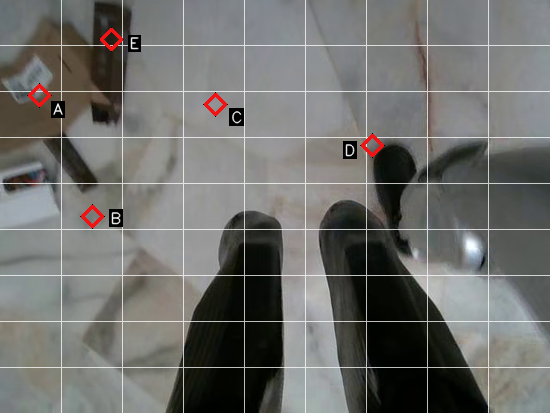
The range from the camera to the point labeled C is 64.0 centimeters.
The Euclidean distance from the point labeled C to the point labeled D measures 29.1 centimeters.
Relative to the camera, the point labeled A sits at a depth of 68.4 centimeters.
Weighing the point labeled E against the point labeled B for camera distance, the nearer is the point labeled E.
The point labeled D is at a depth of 60.8 centimeters.
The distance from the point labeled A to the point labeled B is 26.0 centimeters.
